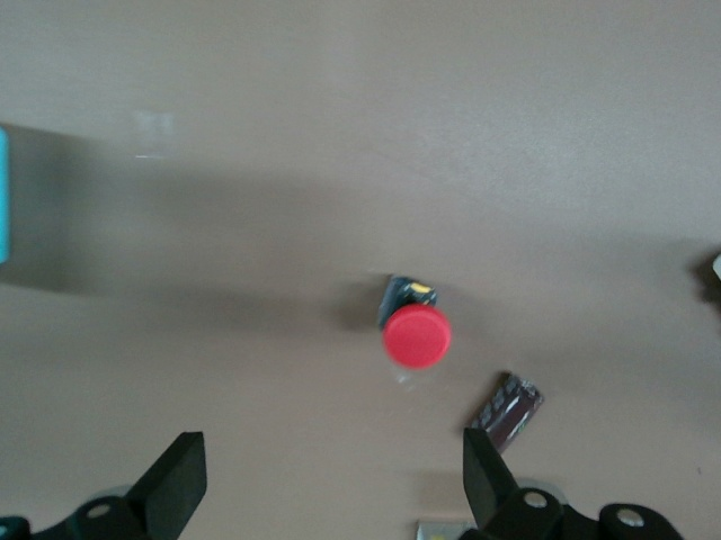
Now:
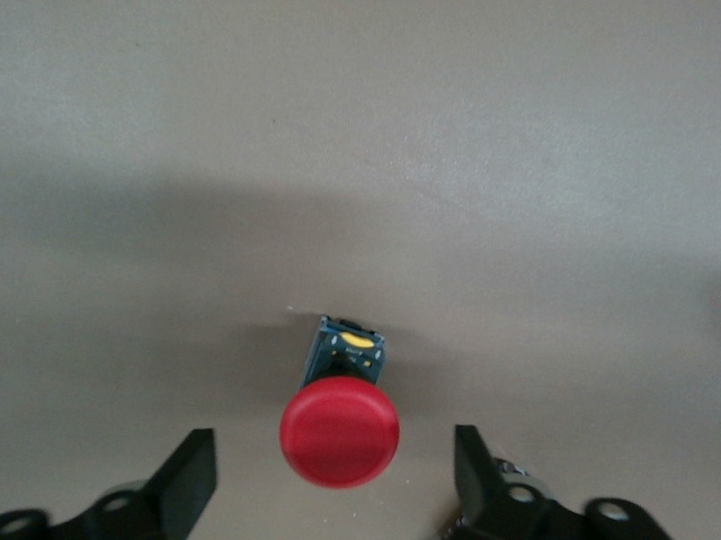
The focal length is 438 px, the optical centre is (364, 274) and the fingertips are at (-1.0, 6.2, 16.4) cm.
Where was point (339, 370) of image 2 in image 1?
[413, 303]
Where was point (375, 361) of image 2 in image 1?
[431, 301]
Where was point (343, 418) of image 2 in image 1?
[419, 328]
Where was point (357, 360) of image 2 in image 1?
[420, 300]
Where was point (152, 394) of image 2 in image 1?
[283, 329]
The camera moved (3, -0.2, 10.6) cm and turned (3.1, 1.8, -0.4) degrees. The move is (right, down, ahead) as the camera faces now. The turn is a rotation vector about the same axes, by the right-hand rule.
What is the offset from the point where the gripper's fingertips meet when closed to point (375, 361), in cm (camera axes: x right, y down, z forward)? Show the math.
Match in image 1: (431, 301)
Lens distortion: small
With the camera's turn undone = (431, 301) rotated by (-3.1, -1.8, 0.4) degrees = (417, 325)
Parallax in x = 417 - 375 = 42 px
Pixels from centre = 417 - 364 = 53 px
Depth = (focal length * move right - pixels from centre * move ahead) / parallax = (438 * 3 - 53 * 10.6) / 42 = (1314 - 561.8) / 42 = 752.2 / 42 = 17.9 cm
Right of the camera = (x - centre x) * depth / focal length = (375 - 364) * 17.9 / 438 = 0.4 cm
Down from the camera = (y - centre y) * depth / focal length = (361 - 274) * 17.9 / 438 = 3.6 cm
Offset = (right, down, depth) - fingertips = (0.4, 3.6, 17.9) - (-1.0, 6.2, 16.4) = (1.4, -2.6, 1.5) cm
Between the fingers? no
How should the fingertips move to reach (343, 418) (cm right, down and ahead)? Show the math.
Match in image 1: (419, 328)
Lens distortion: small
With the camera's turn undone = (419, 328) rotated by (-3.1, -1.8, 0.4) degrees = (405, 352)
Parallax in y = 352 - 418 = -66 px
Pixels from centre = 352 - 274 = 78 px
Depth = (focal length * move down - pixels from centre * move ahead) / parallax = (438 * (-0.2) - 78 * 10.6) / (-66) = (-87.6 - 826.8) / (-66) = -914.4 / (-66) = 13.9 cm
Right of the camera = (x - centre x) * depth / focal length = (343 - 364) * 13.9 / 438 = -0.7 cm
Down from the camera = (y - centre y) * depth / focal length = (418 - 274) * 13.9 / 438 = 4.6 cm
Offset = (right, down, depth) - fingertips = (-0.7, 4.6, 13.9) - (-1.0, 6.2, 16.4) = (0.3, -1.6, -2.5) cm
Between the fingers? no
